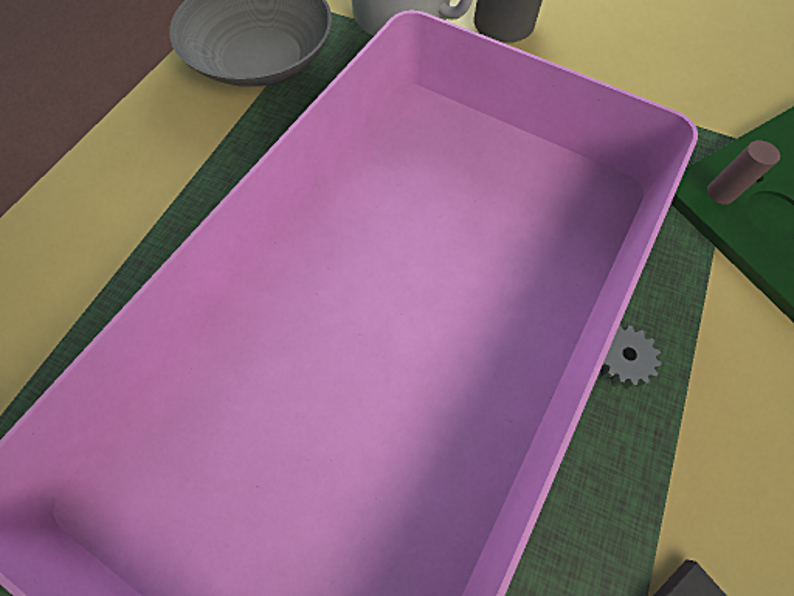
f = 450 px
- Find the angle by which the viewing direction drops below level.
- 66°
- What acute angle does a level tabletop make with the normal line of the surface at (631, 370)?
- 89°
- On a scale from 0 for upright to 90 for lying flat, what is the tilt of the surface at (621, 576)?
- 90°
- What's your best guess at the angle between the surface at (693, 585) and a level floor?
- 0°
